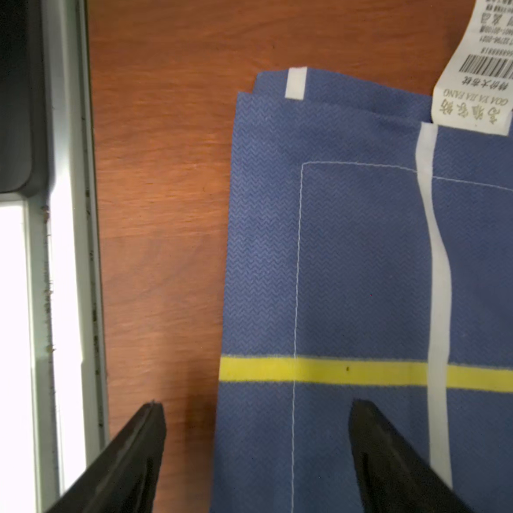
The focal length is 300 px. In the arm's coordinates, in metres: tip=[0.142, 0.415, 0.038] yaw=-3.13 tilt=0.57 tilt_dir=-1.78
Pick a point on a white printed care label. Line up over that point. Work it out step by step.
White printed care label: pixel (489, 74)
Where the gripper would land: (257, 395)
Gap right in the image ~ 0.108 m
Gap up in the image ~ 0.133 m
Image right, in the arm's axes = (cos(yaw), sin(yaw)) = (cos(-3.13), sin(-3.13)) = (-1.000, -0.012)
Image up, in the arm's axes = (-sin(yaw), cos(yaw)) = (0.012, -1.000)
Move = gap right * image right + gap up * image up = 0.108 * (-1.000, -0.012) + 0.133 * (0.012, -1.000) = (-0.106, -0.134) m
New position = tip + move = (0.142, 0.415) + (-0.106, -0.134) = (0.036, 0.281) m
Length of the move = sqrt((-0.106)**2 + (-0.134)**2) = 0.171 m
Lined up before the move (within 0.02 m)? 0.171 >= 0.02, so no
